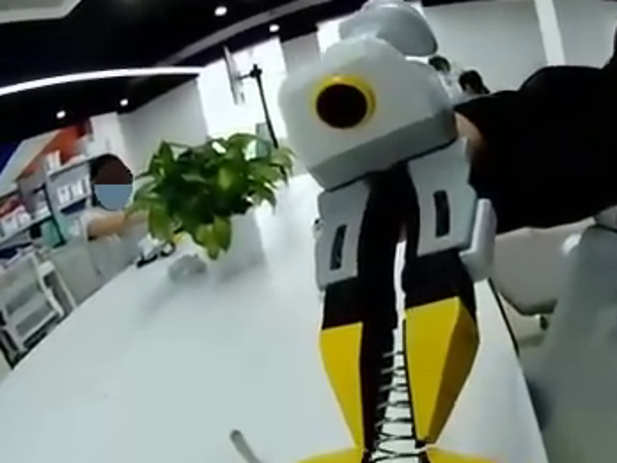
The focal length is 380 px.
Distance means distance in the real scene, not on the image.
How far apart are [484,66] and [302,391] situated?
201.70 inches

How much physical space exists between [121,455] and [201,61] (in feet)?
20.523

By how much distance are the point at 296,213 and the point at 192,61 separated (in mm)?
5421

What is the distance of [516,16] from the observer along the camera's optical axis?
12.958ft

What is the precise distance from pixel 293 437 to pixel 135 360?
39.9 centimetres

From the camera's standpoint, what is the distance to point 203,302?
2.488ft

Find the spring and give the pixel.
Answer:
(394, 431)

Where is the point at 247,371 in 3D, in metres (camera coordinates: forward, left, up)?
(0.473, 0.087, -0.181)

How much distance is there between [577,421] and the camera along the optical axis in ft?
0.693

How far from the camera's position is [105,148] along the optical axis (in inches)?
235.32

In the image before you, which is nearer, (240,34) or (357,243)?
(357,243)

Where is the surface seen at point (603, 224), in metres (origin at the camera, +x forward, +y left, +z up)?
(0.236, -0.235, 0.013)

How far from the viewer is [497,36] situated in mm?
4129

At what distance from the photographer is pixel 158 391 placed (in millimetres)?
491

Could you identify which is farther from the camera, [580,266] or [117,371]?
[117,371]

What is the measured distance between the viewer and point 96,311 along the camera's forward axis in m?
0.964

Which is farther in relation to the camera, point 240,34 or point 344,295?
point 240,34

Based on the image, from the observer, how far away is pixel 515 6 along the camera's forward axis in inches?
153.94
